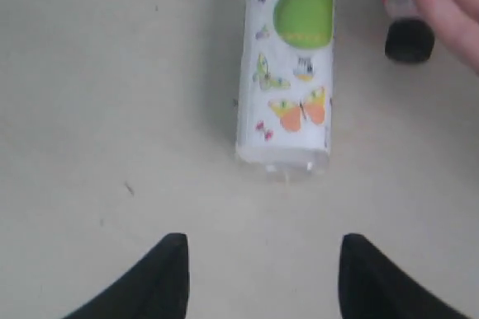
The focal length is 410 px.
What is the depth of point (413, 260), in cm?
28.2
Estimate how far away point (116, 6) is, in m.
0.353
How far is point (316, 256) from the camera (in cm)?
29.2
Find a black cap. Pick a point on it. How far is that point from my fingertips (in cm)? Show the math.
Where the fingertips would meet: pixel (267, 264), depth ~ 12.0 cm
Black cap: pixel (410, 43), depth ~ 26.4 cm
Forward = object depth - fingertip depth = 26.4 - 12.0 = 14.4 cm
Right of the fingertips ~ 9.3 cm
Down from the fingertips ~ -10.3 cm
Distance = sqrt(forward**2 + right**2 + down**2) = sqrt(14.4**2 + 9.3**2 + (-10.3)**2) = 20.0 cm
